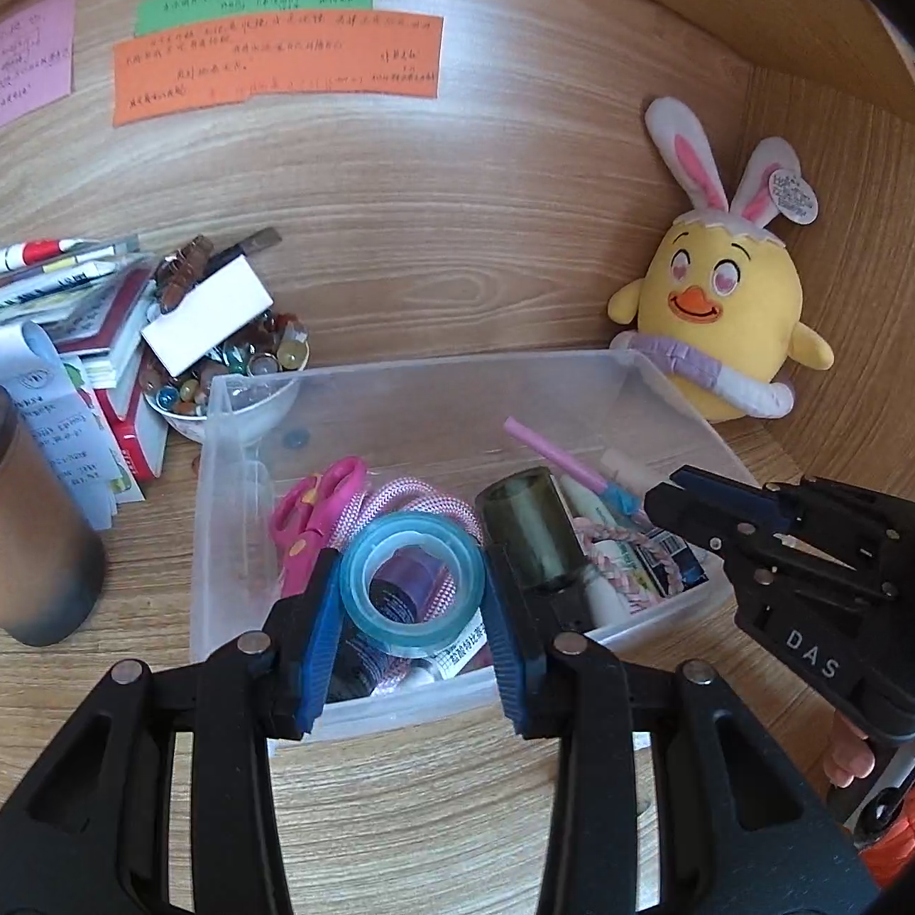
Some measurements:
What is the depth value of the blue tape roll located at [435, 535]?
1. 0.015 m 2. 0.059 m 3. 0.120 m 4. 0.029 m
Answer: 3.
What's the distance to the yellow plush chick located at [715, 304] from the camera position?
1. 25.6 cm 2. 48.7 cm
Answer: 1.
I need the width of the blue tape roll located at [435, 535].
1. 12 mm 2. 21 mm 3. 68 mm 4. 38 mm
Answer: 4.
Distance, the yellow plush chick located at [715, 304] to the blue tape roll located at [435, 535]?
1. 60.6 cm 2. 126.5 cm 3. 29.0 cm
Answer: 3.
